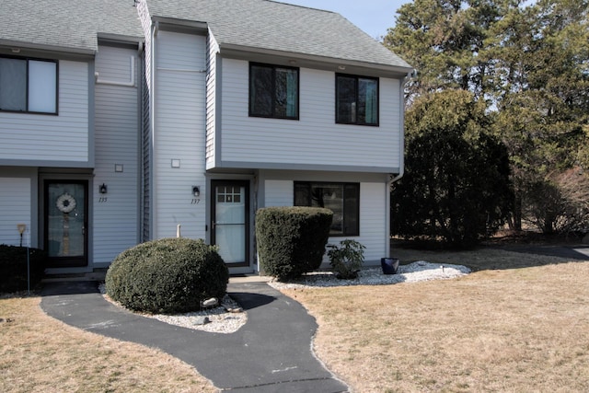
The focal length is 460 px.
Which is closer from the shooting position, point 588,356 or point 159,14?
point 588,356

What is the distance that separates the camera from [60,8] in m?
11.7

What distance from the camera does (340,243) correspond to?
11148 millimetres

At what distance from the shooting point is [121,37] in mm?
11117

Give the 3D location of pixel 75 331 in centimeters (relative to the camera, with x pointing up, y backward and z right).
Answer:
(-184, -620, -297)

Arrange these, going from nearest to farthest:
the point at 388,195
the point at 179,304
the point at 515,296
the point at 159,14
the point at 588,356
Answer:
the point at 588,356 < the point at 179,304 < the point at 515,296 < the point at 159,14 < the point at 388,195

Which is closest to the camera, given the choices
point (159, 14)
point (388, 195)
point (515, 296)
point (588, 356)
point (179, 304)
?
point (588, 356)

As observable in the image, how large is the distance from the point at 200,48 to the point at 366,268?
6896 mm

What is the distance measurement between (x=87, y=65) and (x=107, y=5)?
4257 mm

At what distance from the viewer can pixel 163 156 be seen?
1042 cm

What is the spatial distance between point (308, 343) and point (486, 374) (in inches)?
83.6

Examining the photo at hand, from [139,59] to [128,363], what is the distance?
342 inches

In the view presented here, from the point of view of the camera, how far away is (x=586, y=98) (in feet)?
67.7

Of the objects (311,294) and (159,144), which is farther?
(159,144)

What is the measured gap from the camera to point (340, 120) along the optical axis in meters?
11.2

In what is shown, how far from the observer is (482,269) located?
473 inches

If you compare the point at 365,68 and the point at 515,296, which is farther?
the point at 365,68

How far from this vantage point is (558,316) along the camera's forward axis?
23.5ft

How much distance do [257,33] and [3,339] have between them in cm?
808

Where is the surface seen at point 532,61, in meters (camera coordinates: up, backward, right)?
(6.13, -20.64, 10.77)

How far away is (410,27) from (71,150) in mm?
24771

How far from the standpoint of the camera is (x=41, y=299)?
8.15 metres

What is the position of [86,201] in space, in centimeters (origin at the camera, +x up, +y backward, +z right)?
(-11, -1099, -501)
